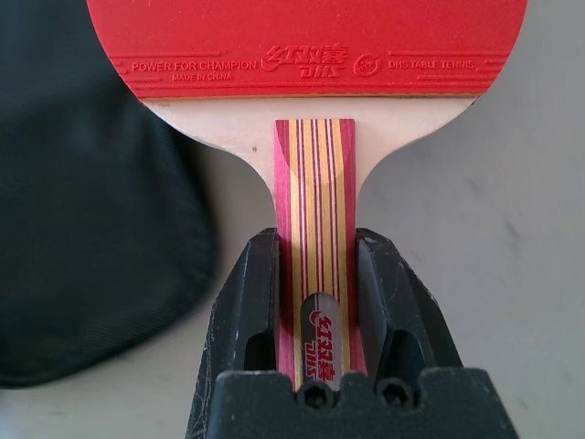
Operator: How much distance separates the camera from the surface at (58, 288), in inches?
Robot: 6.3in
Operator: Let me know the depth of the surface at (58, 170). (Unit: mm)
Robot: 163mm
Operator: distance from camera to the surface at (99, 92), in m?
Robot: 0.164m
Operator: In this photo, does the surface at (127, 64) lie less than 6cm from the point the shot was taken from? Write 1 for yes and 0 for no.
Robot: 0
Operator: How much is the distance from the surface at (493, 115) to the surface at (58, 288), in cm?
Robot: 20.4cm
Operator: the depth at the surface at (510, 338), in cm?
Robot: 14.6cm
